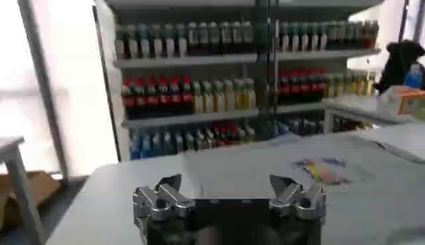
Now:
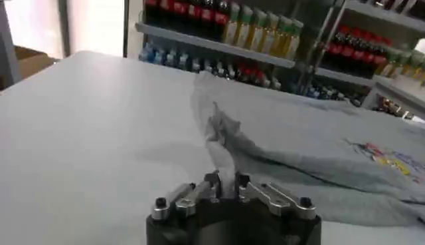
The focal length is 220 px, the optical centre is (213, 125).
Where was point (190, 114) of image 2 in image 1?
[185, 187]
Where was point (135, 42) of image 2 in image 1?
[124, 138]
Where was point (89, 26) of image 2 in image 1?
[79, 135]
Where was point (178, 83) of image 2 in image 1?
[171, 167]
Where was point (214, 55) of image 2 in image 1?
[192, 125]
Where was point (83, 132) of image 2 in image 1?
[123, 222]
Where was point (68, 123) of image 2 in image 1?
[112, 220]
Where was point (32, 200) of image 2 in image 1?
out of view
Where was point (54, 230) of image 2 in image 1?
out of view
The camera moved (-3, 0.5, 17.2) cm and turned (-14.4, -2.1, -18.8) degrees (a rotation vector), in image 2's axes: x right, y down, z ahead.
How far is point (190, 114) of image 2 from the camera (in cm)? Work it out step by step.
Match in image 1: (185, 187)
Lens distortion: small
Without the rotation = (185, 187) rotated by (14.4, 2.1, 18.8) degrees = (185, 120)
Disparity in y = 120 - 114 = 6 px, too small to triangulate
Depth by eye ≈ 32.9 cm
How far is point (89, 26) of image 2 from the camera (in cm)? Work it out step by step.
Match in image 1: (79, 135)
Lens distortion: small
Without the rotation = (79, 135) rotated by (14.4, 2.1, 18.8) degrees = (97, 36)
Disparity in y = 36 - 26 = 10 px
Pixels from centre = 36 - 125 = -89 px
Depth = (focal length × move down - pixels from centre × move ahead) / disparity = (220 × 0.5 - (-89) × 17.2) / 10 = (110 - (-1530.8)) / 10 = 1640.8 / 10 = 164.1 cm
